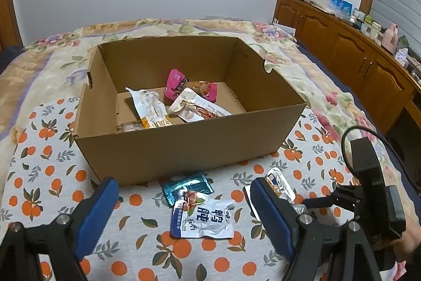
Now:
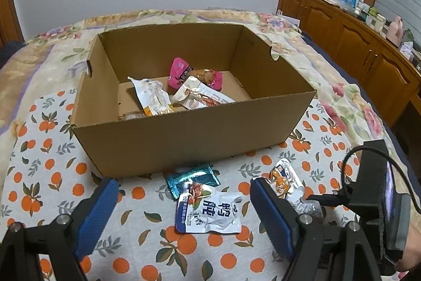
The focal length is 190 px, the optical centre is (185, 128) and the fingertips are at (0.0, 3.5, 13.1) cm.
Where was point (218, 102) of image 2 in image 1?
[213, 113]
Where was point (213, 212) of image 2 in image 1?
[207, 218]
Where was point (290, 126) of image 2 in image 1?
[282, 136]
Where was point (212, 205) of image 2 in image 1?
[206, 212]
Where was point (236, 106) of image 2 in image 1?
[230, 119]
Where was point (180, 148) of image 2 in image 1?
[176, 158]
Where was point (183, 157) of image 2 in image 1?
[178, 167]
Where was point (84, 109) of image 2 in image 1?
[85, 120]
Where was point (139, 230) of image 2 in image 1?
[136, 235]
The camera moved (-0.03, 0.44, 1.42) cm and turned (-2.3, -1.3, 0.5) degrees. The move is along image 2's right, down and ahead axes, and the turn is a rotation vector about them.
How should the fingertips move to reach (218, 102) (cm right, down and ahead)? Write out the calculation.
Match in image 1: (213, 113)
Lens distortion: small
With the camera's turn undone = (213, 113) rotated by (2.3, 1.3, -0.5) degrees = (217, 105)
Shift in y = 105 - 102 = 3 px, too small to triangulate
Depth by eye ≈ 33.6 cm
Right of the camera ≈ 6.0 cm
Down from the camera ≈ -4.7 cm
From the fingertips = (right, down, depth) - fingertips = (6.0, -4.7, 33.6) - (0.0, 3.5, 13.1) = (6.0, -8.2, 20.5) cm
Between the fingers? no
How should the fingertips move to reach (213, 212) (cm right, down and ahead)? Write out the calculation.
Match in image 1: (207, 218)
Lens distortion: small
With the camera's turn undone = (207, 218) rotated by (2.3, 1.3, -0.5) degrees = (212, 209)
Shift in y = 209 - 212 = -3 px, too small to triangulate
Depth by eye ≈ 21.8 cm
Right of the camera ≈ 3.5 cm
Down from the camera ≈ 10.4 cm
From the fingertips = (right, down, depth) - fingertips = (3.5, 10.4, 21.8) - (0.0, 3.5, 13.1) = (3.5, 6.9, 8.7) cm
Between the fingers? no
